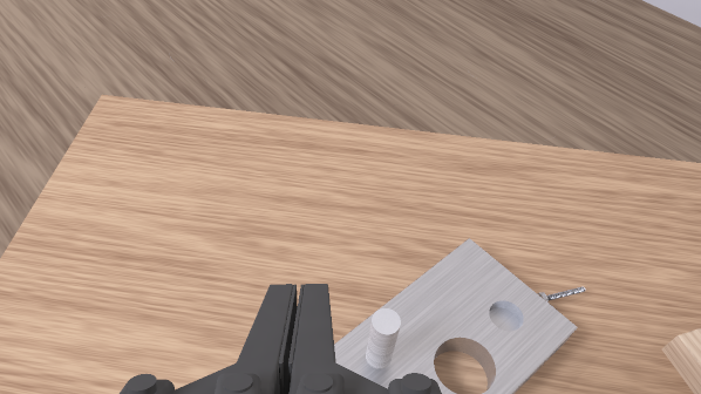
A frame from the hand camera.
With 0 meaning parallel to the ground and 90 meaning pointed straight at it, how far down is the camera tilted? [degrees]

Roughly 50 deg

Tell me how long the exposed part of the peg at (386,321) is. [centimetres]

Roughly 3.5cm

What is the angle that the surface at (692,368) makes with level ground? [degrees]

Roughly 90 deg

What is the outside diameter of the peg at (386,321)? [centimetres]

Roughly 1.2cm

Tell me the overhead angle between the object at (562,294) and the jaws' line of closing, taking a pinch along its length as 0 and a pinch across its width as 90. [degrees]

Roughly 15 deg

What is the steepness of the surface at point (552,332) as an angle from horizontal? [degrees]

Roughly 0 deg

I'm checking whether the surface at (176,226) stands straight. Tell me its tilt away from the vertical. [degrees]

Roughly 90 deg

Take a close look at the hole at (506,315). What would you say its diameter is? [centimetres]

Roughly 1.6cm

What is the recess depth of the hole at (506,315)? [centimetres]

Roughly 0.7cm

